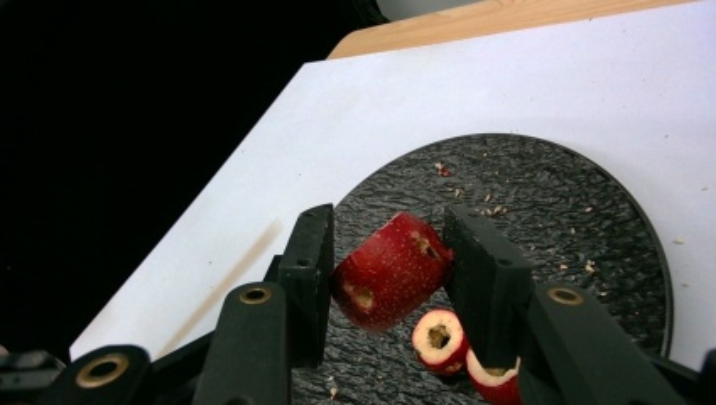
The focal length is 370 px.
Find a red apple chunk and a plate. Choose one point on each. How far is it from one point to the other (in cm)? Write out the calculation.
Red apple chunk: pixel (389, 272), depth ≈ 9.0 cm
Plate: pixel (576, 203), depth ≈ 18.3 cm
Offset in the image plane ≈ 10.4 cm
Depth offset = 18.3 − 9.0 = 9.3 cm
Distance = √(offset in the image plane² + depth offset²) = √(10.4² + 9.3²) = 14.0 cm
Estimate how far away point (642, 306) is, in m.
0.141
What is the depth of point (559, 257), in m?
0.177
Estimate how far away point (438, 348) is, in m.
0.176
